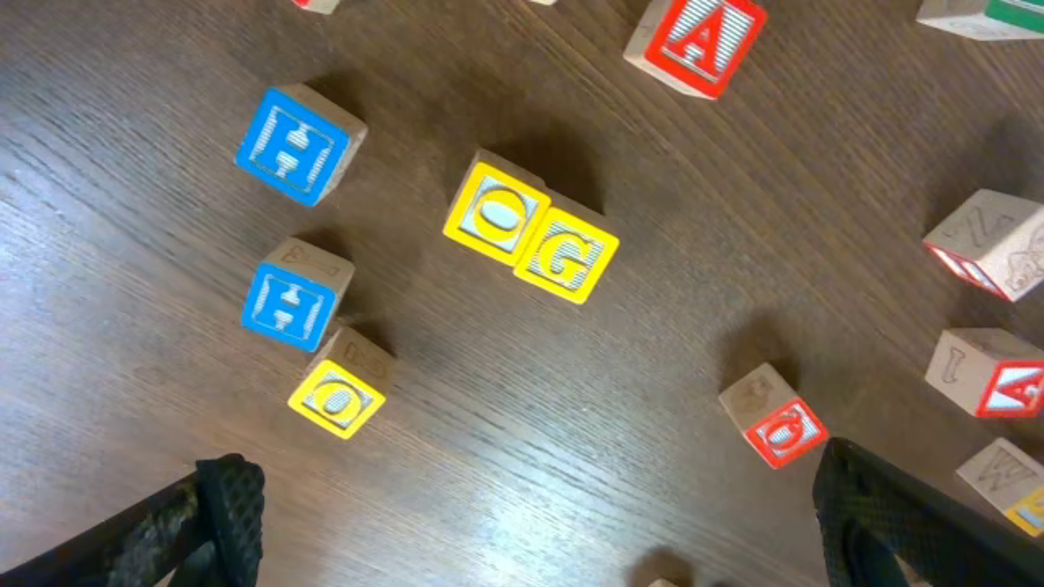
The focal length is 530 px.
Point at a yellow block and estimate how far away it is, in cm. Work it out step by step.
Location: (571, 250)
Endpoints: (548, 291), (584, 221)
Size in the image = sqrt((584 - 548)**2 + (291 - 221)**2) = 79 px
Real size ~ 3.0 cm
Depth = focal length * real size / size in the image = 530 * 3.0 / 79 = 20.1 cm
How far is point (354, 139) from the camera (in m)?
0.191
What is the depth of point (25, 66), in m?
0.194
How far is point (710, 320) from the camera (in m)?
0.249
